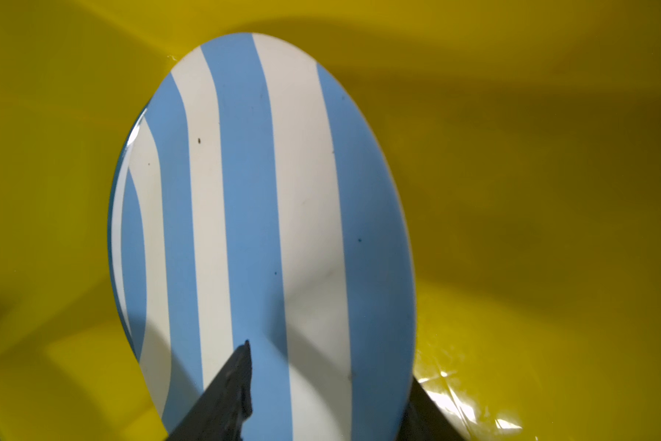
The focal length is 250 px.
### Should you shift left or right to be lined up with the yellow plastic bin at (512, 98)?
Right

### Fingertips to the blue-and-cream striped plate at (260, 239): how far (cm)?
4.6 cm

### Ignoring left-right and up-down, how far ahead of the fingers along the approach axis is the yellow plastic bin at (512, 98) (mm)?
54 mm

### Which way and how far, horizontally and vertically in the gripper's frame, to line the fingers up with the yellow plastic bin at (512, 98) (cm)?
Right 8.9 cm / up 8.2 cm

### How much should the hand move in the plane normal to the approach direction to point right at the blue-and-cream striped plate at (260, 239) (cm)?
Left 2.0 cm / up 3.3 cm

